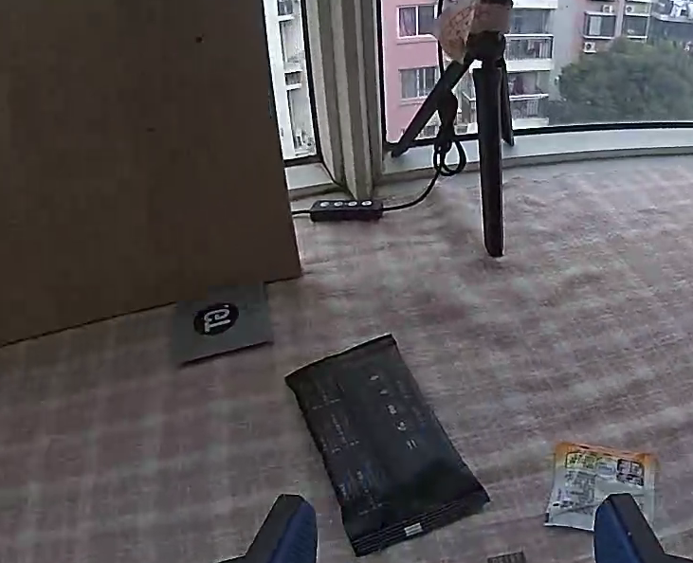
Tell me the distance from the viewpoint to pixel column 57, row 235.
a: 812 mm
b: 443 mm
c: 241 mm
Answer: b
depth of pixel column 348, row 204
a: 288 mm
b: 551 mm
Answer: b
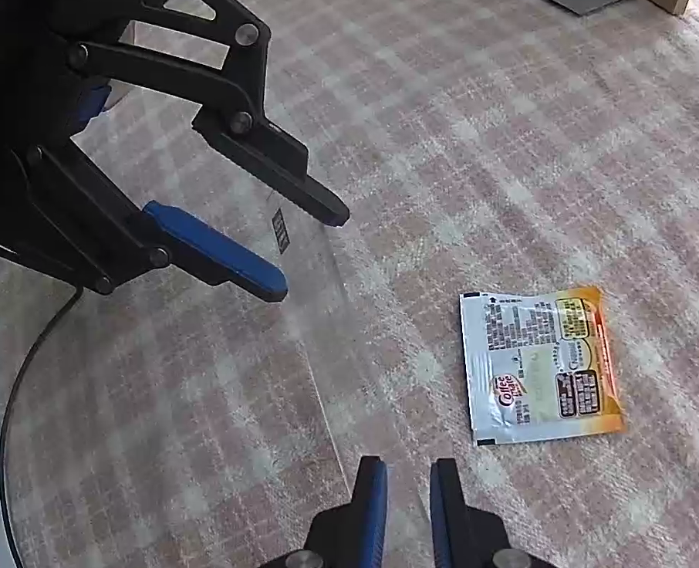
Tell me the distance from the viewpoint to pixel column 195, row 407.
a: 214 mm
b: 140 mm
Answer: a
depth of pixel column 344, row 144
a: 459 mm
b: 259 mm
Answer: b
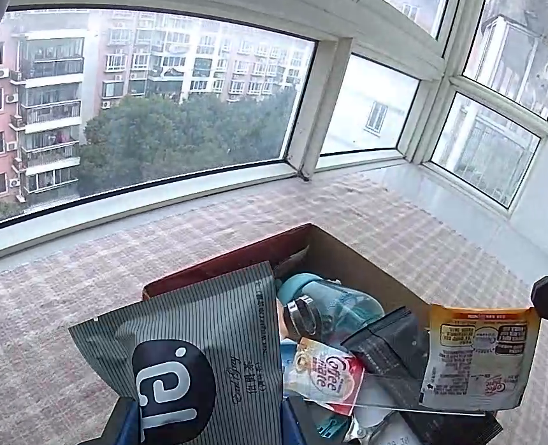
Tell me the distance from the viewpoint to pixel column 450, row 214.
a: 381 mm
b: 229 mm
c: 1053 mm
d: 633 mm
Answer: c
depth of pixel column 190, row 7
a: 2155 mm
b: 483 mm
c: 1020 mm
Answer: b
